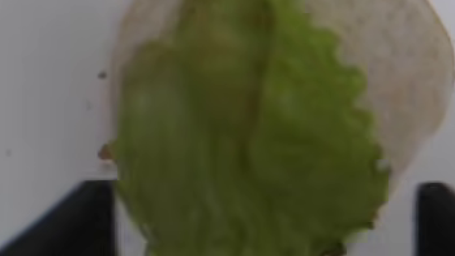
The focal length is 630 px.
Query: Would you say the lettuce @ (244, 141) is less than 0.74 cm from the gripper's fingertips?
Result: No
